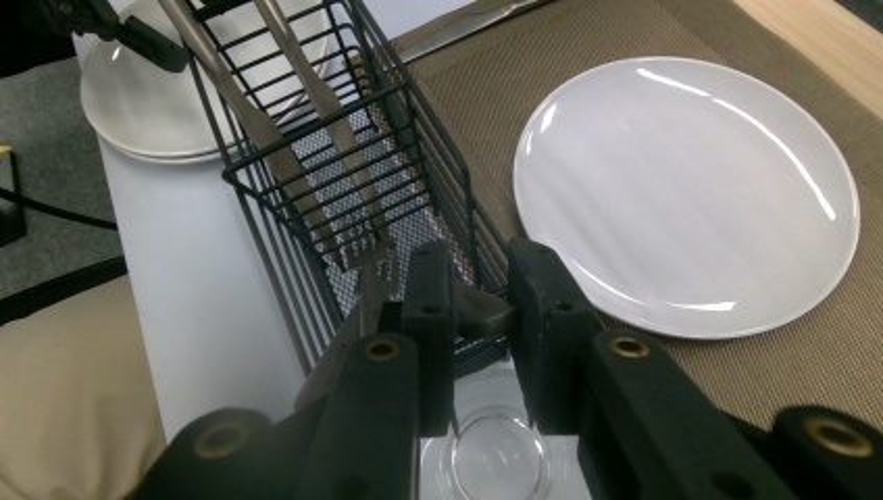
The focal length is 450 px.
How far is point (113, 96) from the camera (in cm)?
35.7
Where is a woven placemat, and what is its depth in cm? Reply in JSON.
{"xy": [811, 363], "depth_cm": 24.8}
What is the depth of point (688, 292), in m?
0.262
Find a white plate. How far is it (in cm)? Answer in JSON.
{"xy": [688, 198], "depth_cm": 28.9}
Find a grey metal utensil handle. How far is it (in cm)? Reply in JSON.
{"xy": [186, 21], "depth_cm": 20.8}
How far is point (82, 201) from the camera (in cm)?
118.1
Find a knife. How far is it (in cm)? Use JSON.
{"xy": [475, 21], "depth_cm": 37.6}
